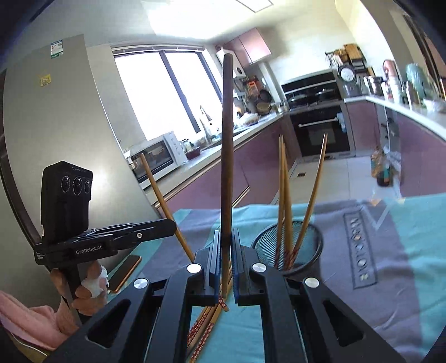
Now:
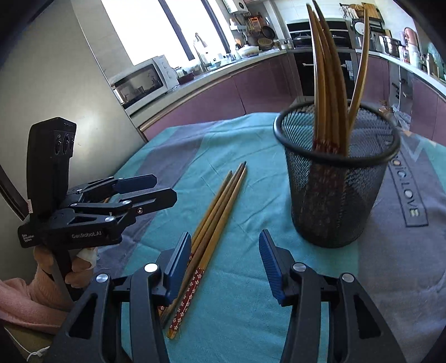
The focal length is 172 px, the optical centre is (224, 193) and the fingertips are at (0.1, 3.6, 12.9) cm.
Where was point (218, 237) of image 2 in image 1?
[223, 304]
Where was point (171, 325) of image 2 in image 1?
[192, 355]
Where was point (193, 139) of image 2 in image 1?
[203, 228]
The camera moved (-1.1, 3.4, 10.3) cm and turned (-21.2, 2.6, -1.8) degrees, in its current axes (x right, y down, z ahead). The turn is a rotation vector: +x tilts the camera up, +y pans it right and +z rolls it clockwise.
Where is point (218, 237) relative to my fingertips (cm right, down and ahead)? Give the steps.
In image 1: (223, 304)
Lens distortion: too large to triangulate
Depth by eye ~ 16.3 cm
Right of the camera = (x - centre x) * depth / focal length = (218 - 224) * 16.3 / 172 = -0.6 cm
Down from the camera = (y - centre y) * depth / focal length = (237 - 193) * 16.3 / 172 = 4.2 cm
Offset = (right, down, depth) - fingertips = (-0.6, 4.2, 16.3) - (0.1, 3.6, 12.9) = (-0.7, 0.6, 3.4) cm
Between the fingers? no
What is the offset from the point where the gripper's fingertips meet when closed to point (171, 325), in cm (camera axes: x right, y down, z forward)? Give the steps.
In image 1: (192, 355)
Lens distortion: too large to triangulate
Depth by eye ~ 11.0 cm
Right of the camera ~ -4.6 cm
Down from the camera ~ 11.3 cm
Offset = (right, down, depth) - fingertips = (-4.6, 11.3, 11.0) - (0.1, 3.6, 12.9) = (-4.7, 7.7, -1.9) cm
Between the fingers? no
